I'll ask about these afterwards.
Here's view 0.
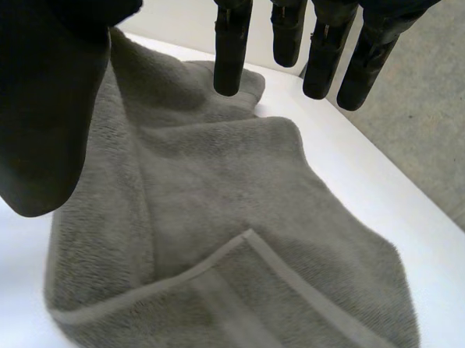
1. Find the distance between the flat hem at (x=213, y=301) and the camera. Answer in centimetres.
25.1 cm
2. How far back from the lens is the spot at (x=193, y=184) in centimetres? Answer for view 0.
35.0 cm
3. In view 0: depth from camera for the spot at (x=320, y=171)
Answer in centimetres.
56.2 cm
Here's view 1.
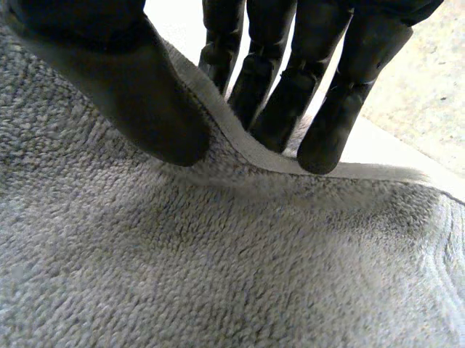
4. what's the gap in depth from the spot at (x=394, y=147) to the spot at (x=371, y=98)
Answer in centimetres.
10.3 cm
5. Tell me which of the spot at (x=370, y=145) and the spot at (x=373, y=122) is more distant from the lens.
the spot at (x=373, y=122)
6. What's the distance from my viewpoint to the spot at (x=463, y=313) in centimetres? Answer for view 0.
40.8 cm
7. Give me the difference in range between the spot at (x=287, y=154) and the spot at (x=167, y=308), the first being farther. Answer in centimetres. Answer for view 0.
23.0 cm
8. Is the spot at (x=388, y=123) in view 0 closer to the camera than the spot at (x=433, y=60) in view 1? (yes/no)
no
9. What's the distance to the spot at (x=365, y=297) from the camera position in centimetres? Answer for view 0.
30.0 cm
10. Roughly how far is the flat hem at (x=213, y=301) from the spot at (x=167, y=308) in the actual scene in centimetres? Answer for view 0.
3.9 cm
